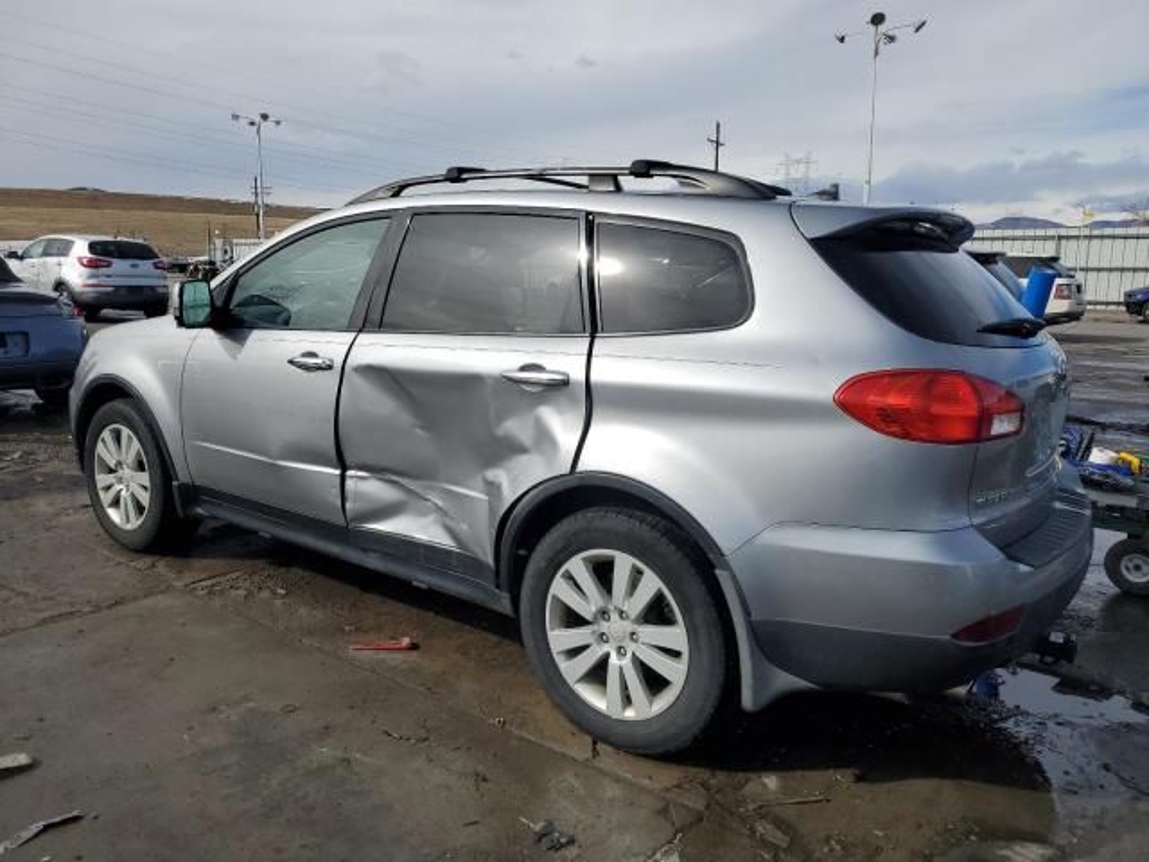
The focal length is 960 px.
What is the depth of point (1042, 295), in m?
5.578
